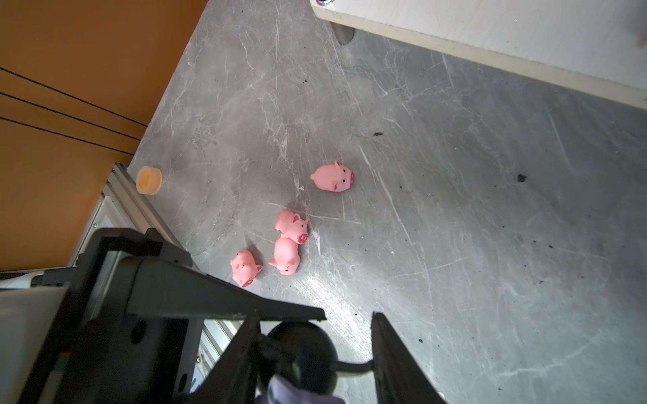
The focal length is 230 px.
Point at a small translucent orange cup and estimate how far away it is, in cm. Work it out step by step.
Pixel: (148, 178)
Edges: (146, 195), (152, 167)
Size in the image = √((152 − 146)² + (195 − 167)²) = 29 px
Physical size ≈ 5.2 cm
Distance = focal length × physical size / size in the image = 230 × 5.2 / 29 = 41.2 cm
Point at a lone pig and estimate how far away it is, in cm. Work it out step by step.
Pixel: (333, 177)
Edges: (315, 185), (352, 171)
Size in the image = √((352 − 315)² + (185 − 171)²) = 40 px
Physical size ≈ 4.6 cm
Distance = focal length × physical size / size in the image = 230 × 4.6 / 40 = 26.4 cm
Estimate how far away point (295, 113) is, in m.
0.330
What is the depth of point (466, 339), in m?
0.212
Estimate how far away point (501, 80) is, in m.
0.229
